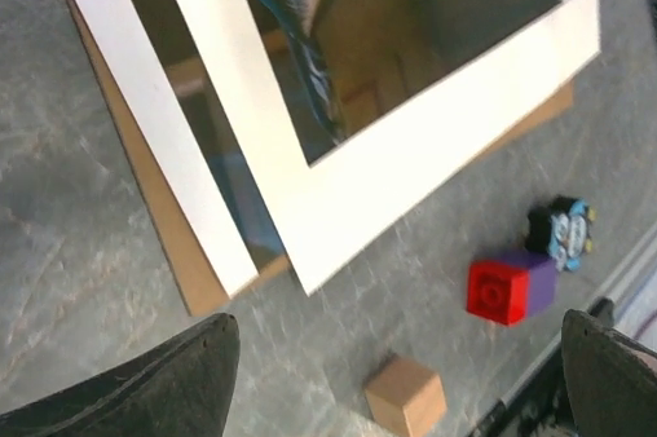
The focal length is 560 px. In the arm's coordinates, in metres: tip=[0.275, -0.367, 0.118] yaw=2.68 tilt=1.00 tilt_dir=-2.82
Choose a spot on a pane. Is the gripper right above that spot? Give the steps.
Pane: pixel (378, 14)
Going straight down, the gripper lands at: (210, 265)
Offset right in the picture ≈ 0.087 m
Offset up in the picture ≈ 0.098 m
Picture right, in the arm's axes = (cos(yaw), sin(yaw)) = (cos(2.68), sin(2.68)) = (-0.895, 0.445)
Picture up, in the arm's axes = (-sin(yaw), cos(yaw)) = (-0.445, -0.895)
Move = offset right × picture right + offset up × picture up = 0.087 × (-0.895, 0.445) + 0.098 × (-0.445, -0.895) = (-0.121, -0.049) m
Target = tip + move = (0.275, -0.367) + (-0.121, -0.049) = (0.154, -0.416) m
Distance to move = √((-0.121)² + (-0.049)²) = 0.131 m
Lined up (within 0.02 m)? 0.131 ≥ 0.02, so no
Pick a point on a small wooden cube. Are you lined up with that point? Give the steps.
Small wooden cube: pixel (405, 393)
Going straight down, the gripper lands at: (210, 265)
Offset right in the picture ≈ 0.092 m
Offset up in the picture ≈ -0.085 m
Picture right, in the arm's axes = (cos(yaw), sin(yaw)) = (cos(2.68), sin(2.68)) = (-0.895, 0.445)
Picture up, in the arm's axes = (-sin(yaw), cos(yaw)) = (-0.445, -0.895)
Move = offset right × picture right + offset up × picture up = 0.092 × (-0.895, 0.445) + (-0.085) × (-0.445, -0.895) = (-0.045, 0.117) m
Target = tip + move = (0.275, -0.367) + (-0.045, 0.117) = (0.230, -0.250) m
Distance to move = √((-0.045)² + 0.117²) = 0.125 m
Lined up (within 0.02 m)? 0.125 ≥ 0.02, so no
